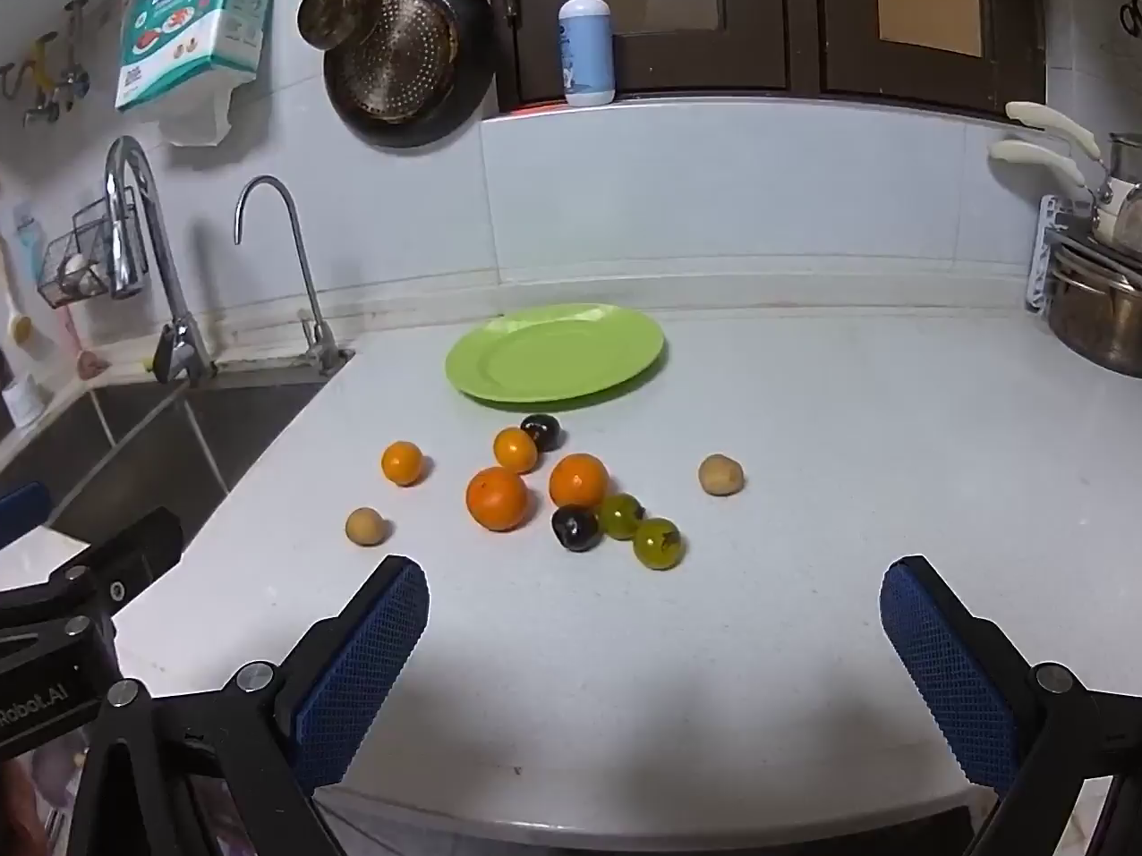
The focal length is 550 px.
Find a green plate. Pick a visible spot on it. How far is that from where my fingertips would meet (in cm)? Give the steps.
Where the fingertips would meet: pixel (658, 546), depth ≈ 12.9 cm
Green plate: pixel (554, 351), depth ≈ 56.7 cm
Ahead = object depth - fingertip depth = 56.7 - 12.9 = 43.8 cm
Right of the fingertips ≈ -10.4 cm
Down from the fingertips ≈ -8.1 cm
Total distance = √(ahead² + right² + down²) = √(43.8² + (-10.4)² + (-8.1)²) = 45.7 cm
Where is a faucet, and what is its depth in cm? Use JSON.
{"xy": [181, 351], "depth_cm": 57.3}
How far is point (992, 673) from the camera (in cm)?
6.5
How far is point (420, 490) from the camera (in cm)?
38.1
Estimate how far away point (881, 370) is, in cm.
50.9
